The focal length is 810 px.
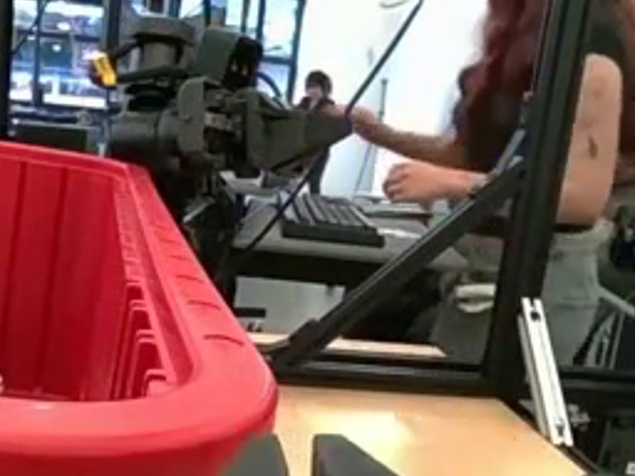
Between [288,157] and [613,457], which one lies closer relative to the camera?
[288,157]

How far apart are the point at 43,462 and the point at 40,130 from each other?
1.206m

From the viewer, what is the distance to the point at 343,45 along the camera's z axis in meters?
5.593

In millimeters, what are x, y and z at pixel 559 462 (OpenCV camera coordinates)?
(199, 188, 679)

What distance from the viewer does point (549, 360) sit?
788 millimetres

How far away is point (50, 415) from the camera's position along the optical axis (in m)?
0.121

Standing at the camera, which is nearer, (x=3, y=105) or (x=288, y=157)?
(x=288, y=157)

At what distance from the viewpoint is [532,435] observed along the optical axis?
73.8 cm

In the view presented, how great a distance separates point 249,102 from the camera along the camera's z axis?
0.626 m

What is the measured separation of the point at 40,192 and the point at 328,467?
0.578m

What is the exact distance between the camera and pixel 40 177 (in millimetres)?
622

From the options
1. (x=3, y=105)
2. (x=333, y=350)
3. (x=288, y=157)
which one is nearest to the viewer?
(x=288, y=157)

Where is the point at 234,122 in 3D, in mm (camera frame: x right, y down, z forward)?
(-65, -87, 625)

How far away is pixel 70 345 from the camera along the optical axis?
626 millimetres

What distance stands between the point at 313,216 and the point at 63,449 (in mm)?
1233

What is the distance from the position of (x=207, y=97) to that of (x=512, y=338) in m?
0.403

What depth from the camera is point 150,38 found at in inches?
27.40
